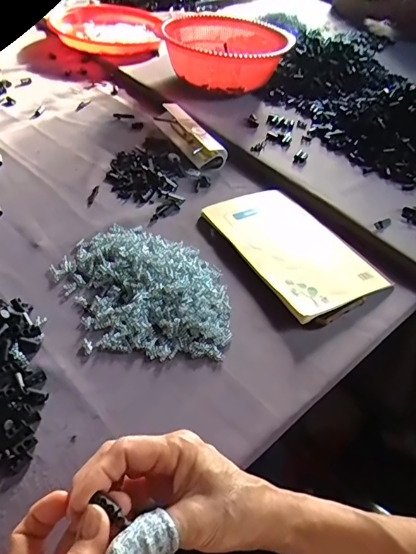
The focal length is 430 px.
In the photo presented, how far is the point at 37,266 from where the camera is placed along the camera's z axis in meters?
0.469

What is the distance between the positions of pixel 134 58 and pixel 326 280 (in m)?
0.696

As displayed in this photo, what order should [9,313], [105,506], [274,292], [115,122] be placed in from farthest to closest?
[115,122], [274,292], [9,313], [105,506]

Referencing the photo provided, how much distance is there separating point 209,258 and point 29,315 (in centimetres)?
20.7

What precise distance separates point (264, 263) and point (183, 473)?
11.04 inches

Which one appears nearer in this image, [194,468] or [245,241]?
[194,468]

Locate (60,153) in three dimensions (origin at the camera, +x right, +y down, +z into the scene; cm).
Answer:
(-22.0, -18.4, 64.0)

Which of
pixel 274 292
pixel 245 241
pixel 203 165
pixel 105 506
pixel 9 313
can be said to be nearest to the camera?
pixel 105 506

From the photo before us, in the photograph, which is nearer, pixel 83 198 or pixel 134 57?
pixel 83 198

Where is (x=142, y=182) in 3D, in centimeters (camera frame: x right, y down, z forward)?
(-9.1, -13.0, 59.3)

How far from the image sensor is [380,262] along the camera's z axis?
1.769 feet

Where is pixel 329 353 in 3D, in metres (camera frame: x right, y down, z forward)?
(0.120, 0.076, 0.425)

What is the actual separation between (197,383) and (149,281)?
0.392 feet

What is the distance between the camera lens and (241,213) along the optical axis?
55.7 centimetres

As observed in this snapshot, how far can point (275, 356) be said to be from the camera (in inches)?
16.48

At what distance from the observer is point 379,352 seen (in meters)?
0.681

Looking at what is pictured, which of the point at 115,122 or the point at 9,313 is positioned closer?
the point at 9,313

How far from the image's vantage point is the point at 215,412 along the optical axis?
0.367 m

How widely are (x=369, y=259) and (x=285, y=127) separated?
31.2cm

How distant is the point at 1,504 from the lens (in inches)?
11.97

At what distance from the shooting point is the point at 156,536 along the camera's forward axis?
23.6 cm

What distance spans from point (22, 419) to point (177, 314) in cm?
16.3

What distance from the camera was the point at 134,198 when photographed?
22.71 inches
